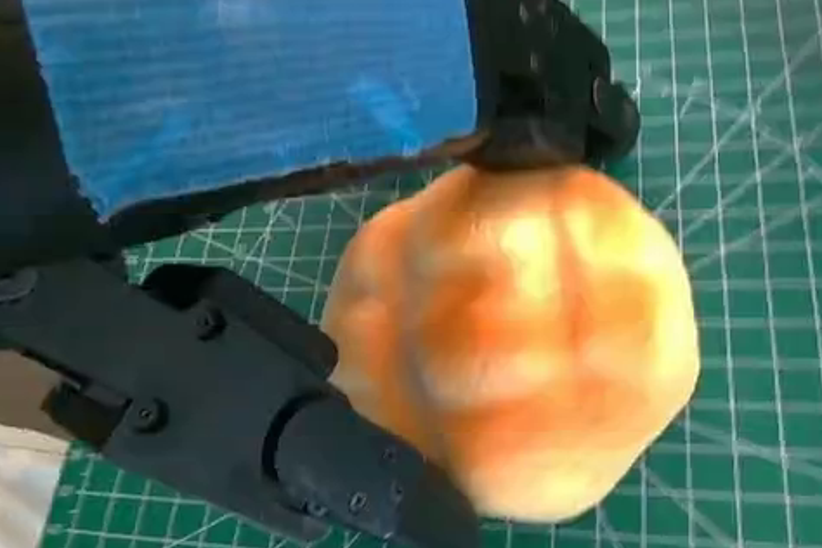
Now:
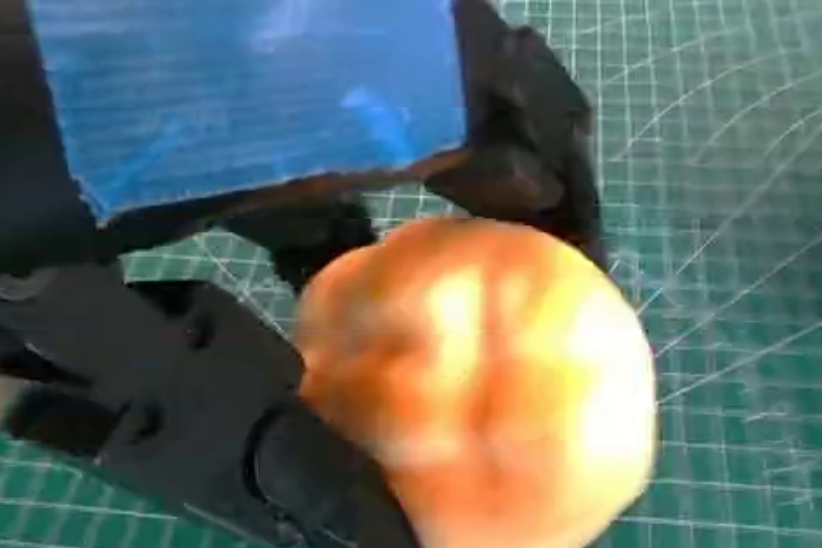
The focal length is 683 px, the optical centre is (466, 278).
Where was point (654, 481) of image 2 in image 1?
[737, 327]
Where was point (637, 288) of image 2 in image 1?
[712, 124]
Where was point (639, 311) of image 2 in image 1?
[715, 146]
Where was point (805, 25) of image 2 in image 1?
out of view
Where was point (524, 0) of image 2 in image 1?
out of view
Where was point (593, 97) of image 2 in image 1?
out of view
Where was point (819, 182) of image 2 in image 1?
out of view
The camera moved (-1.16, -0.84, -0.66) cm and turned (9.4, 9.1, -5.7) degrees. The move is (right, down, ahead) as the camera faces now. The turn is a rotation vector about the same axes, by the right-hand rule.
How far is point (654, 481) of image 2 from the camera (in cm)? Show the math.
Same point in image 1: (737, 327)
Lens distortion: small
Without the rotation = (737, 327) rotated by (-9.4, -9.1, 5.7) degrees = (612, 458)
Shift in x = 612 - 654 = -42 px
Pixels from centre = 612 - 466 = 146 px
Depth = (focal length · move right - pixels from centre · move ahead) / shift = (683 · (-1.16) - 146 · (-0.66)) / (-42) = (-792.28 - (-96.36)) / (-42) = -695.92 / (-42) = 16.6 cm
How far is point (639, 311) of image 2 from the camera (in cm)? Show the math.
Same point in image 1: (715, 146)
Lens distortion: small
Without the rotation = (715, 146) rotated by (-9.4, -9.1, 5.7) degrees = (601, 281)
Shift in x = 601 - 639 = -38 px
Pixels from centre = 601 - 466 = 135 px
Depth = (focal length · move right - pixels from centre · move ahead) / shift = (683 · (-1.16) - 135 · (-0.66)) / (-38) = (-792.28 - (-89.1)) / (-38) = -703.18 / (-38) = 18.5 cm
